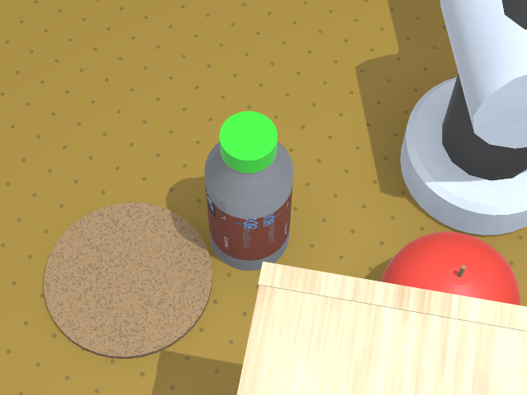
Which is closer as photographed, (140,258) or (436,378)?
(436,378)

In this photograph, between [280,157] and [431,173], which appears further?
[431,173]

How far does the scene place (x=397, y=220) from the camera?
626mm

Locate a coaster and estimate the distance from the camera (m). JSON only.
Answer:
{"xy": [128, 280], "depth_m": 0.602}

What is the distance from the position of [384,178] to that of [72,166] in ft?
0.656

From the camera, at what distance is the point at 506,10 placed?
0.497 meters

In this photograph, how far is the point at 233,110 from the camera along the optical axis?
66.4 cm

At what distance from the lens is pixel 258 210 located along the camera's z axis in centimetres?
54.1

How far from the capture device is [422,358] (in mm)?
397

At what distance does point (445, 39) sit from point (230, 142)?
0.789 feet

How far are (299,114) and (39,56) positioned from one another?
0.598ft

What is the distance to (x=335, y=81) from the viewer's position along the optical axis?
0.676m

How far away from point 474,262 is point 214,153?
0.494 ft

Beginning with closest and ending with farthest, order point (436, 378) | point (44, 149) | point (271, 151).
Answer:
1. point (436, 378)
2. point (271, 151)
3. point (44, 149)

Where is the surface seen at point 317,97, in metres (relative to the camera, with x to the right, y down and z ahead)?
(0.036, -0.067, 0.670)

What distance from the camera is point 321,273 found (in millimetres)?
414

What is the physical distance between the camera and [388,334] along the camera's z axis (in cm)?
40.2

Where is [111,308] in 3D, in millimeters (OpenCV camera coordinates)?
(-90, 65, 593)
